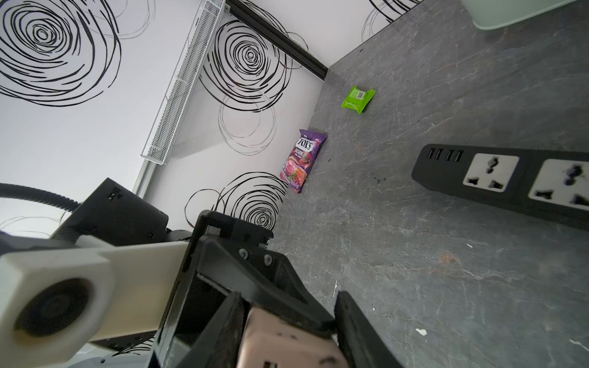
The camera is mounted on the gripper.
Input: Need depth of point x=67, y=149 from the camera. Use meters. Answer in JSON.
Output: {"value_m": 0.503}
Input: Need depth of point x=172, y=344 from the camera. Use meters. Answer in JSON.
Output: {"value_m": 0.111}
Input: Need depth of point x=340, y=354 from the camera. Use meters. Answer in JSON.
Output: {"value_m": 0.077}
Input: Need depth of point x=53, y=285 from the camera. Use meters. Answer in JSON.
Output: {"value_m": 0.075}
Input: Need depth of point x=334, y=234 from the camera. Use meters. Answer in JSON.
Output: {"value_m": 0.407}
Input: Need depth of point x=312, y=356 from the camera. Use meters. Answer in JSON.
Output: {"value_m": 0.073}
